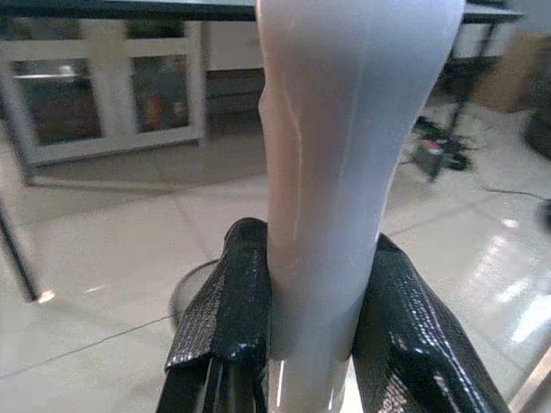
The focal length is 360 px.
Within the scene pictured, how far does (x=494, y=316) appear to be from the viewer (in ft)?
3.053

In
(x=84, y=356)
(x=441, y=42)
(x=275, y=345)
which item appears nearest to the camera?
(x=441, y=42)

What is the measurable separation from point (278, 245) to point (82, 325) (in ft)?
3.069

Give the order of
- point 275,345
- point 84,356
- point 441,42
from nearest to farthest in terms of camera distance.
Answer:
point 441,42 → point 275,345 → point 84,356

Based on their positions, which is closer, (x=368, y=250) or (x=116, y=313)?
(x=368, y=250)

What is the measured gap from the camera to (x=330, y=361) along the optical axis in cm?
7.9

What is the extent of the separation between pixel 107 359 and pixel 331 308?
872mm

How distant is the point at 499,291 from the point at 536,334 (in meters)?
0.130

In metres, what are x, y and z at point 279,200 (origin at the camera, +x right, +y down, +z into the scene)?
(0.001, -0.001, 0.061)

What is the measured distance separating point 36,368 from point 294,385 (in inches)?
35.83

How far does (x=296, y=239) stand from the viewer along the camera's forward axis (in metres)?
0.062

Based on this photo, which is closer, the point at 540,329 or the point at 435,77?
the point at 435,77

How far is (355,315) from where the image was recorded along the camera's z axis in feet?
0.239

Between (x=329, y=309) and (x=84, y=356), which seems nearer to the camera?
(x=329, y=309)

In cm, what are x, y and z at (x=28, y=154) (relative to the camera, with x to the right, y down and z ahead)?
(-81.6, -17.3, 119.9)

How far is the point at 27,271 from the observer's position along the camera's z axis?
2.774 feet

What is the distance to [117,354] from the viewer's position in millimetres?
798

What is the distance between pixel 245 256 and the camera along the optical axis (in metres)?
0.070

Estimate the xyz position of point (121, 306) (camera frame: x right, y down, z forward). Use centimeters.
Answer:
(-37.3, 24.3, 87.8)

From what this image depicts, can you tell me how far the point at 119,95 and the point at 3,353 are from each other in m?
0.840

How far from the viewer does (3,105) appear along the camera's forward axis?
107.6 centimetres

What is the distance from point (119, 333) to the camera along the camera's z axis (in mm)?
831
